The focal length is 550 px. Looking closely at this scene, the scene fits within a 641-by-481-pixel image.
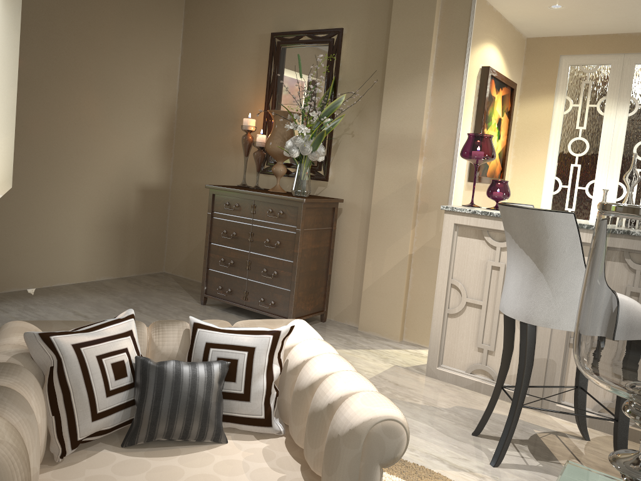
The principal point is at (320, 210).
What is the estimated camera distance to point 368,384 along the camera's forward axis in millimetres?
1210

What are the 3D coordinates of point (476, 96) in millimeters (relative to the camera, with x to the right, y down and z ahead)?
(930, -681, 3313)

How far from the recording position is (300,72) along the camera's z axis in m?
3.31

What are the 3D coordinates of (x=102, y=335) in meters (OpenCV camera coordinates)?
(-0.49, 0.28, 1.26)

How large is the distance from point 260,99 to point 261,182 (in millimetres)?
598

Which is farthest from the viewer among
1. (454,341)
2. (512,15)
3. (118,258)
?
(118,258)

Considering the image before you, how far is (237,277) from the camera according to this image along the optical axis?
11.7ft

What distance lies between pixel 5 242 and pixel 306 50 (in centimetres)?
232

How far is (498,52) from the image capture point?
3.54 m

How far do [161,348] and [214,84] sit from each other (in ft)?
10.4

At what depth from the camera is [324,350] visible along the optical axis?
4.62 feet

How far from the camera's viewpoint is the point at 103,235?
13.5 feet

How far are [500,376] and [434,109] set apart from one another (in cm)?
165

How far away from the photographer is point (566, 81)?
3.86m

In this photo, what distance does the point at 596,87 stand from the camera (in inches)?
148

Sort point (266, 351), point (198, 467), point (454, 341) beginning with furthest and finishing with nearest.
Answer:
point (454, 341)
point (266, 351)
point (198, 467)

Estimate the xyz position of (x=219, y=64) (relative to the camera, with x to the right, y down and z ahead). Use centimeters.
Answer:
(-77, -112, 424)

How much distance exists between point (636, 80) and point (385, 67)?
167cm

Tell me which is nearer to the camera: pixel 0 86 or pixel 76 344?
pixel 76 344

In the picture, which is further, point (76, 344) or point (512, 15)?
point (512, 15)

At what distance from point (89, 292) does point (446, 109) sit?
262 cm

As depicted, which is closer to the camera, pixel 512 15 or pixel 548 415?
pixel 548 415

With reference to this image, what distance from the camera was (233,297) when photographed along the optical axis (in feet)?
11.7
